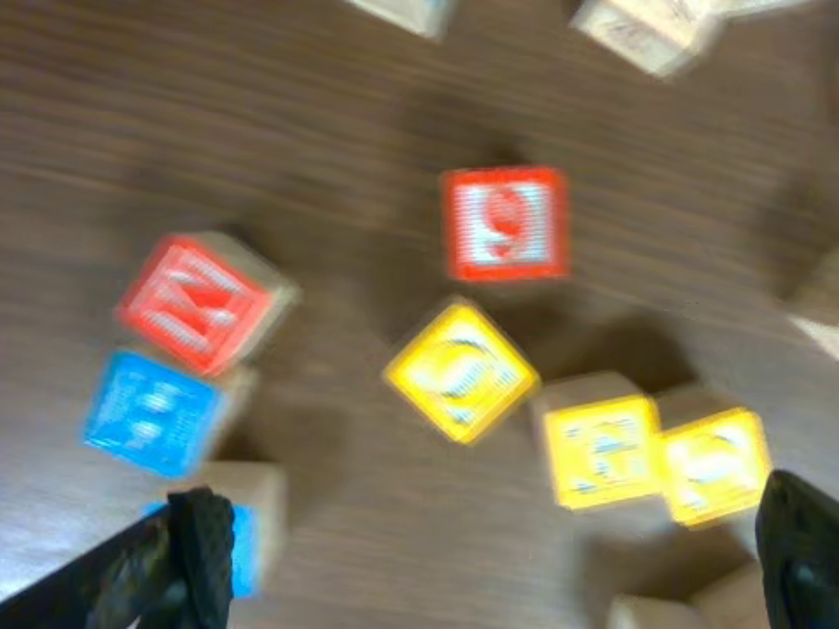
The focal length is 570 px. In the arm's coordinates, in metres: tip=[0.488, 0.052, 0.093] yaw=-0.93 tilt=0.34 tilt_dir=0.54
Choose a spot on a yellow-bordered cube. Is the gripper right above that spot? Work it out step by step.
Yellow-bordered cube: at (458, 373)
Going straight down, the gripper lands at: (464, 403)
Gap right in the image ~ -0.002 m
Gap up in the image ~ 0.009 m
Image right, in the arm's axes = (cos(yaw), sin(yaw)) = (cos(-0.93), sin(-0.93)) = (0.598, -0.802)
Image up, in the arm's axes = (-sin(yaw), cos(yaw)) = (0.802, 0.598)
Move = gap right * image right + gap up * image up = -0.002 * (0.598, -0.802) + 0.009 * (0.802, 0.598) = (0.006, 0.007) m
Goal = tip + move = (0.488, 0.052) + (0.006, 0.007) = (0.494, 0.059) m
Length of the move = sqrt(0.006**2 + 0.007**2) = 0.009 m
Lined up (within 0.02 m)? 0.009 < 0.02, so yes
